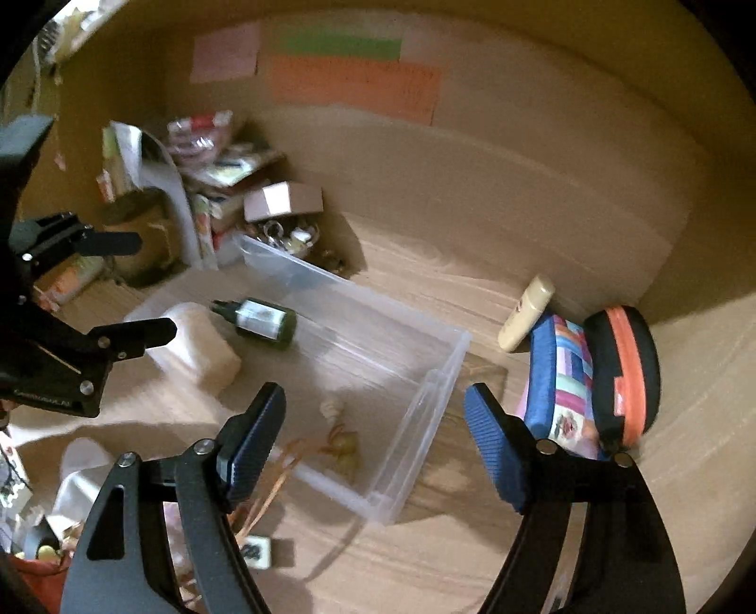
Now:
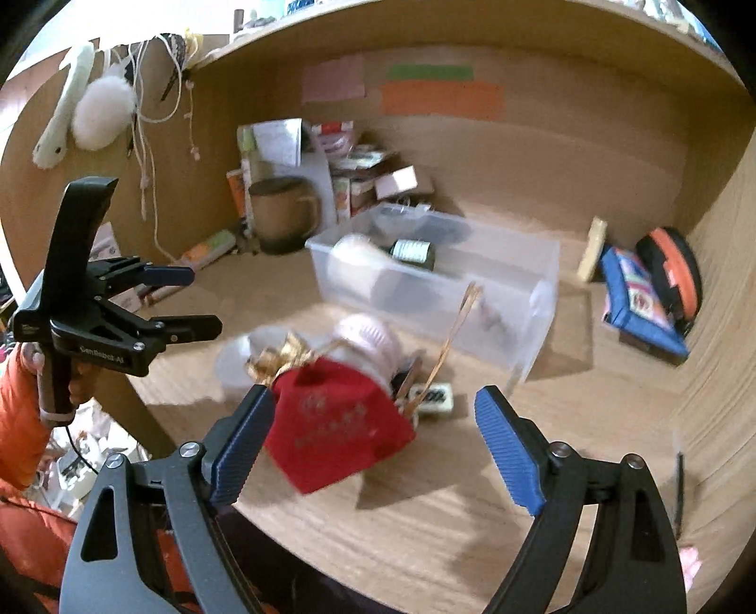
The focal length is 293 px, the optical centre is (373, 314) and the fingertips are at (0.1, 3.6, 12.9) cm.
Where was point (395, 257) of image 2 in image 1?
[240, 327]
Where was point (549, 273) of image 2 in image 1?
[445, 372]
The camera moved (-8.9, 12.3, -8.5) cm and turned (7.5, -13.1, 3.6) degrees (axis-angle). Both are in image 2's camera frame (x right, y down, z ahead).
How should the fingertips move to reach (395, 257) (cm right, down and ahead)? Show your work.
Same point in image 1: (240, 327)
Lens distortion: small
Without the rotation = (240, 327) rotated by (-7.5, 13.1, -3.6) degrees = (315, 370)
Disparity in y = 370 - 257 = 113 px
Pixels from centre = 370 - 314 = 56 px
Depth = (focal length * move down - pixels from centre * move ahead) / disparity = (293 * 12.3 - 56 * (-8.5)) / 113 = (3603.9 - (-476)) / 113 = 4079.9 / 113 = 36.1 cm
Right of the camera ≈ 2.8 cm
Down from the camera ≈ -7.2 cm
Offset = (right, down, depth) - fingertips = (2.8, -7.2, 36.1) - (0.1, 3.6, 12.9) = (2.7, -10.8, 23.2) cm
Would closing now pinch that exact spot? no
